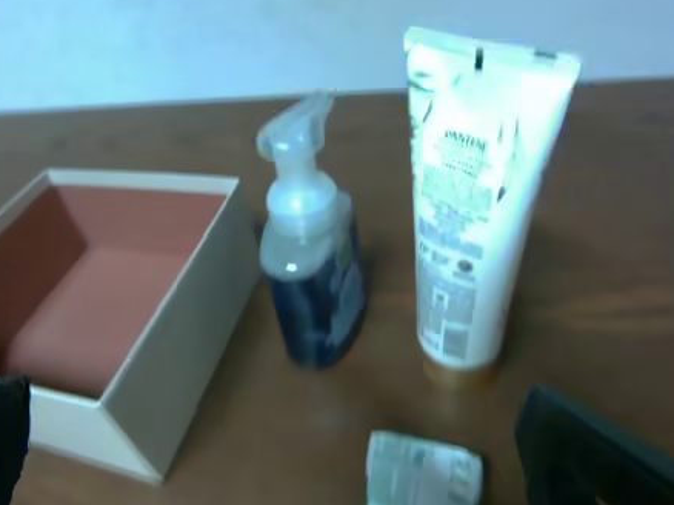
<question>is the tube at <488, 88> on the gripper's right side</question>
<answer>yes</answer>
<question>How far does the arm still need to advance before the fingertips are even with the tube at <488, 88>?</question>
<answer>0.126 m</answer>
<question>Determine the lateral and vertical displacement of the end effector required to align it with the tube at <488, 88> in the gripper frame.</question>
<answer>right by 0.083 m; up by 0.045 m</answer>
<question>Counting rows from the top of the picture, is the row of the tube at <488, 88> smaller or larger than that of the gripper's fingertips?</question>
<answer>smaller</answer>
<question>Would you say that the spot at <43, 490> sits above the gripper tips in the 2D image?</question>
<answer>no</answer>
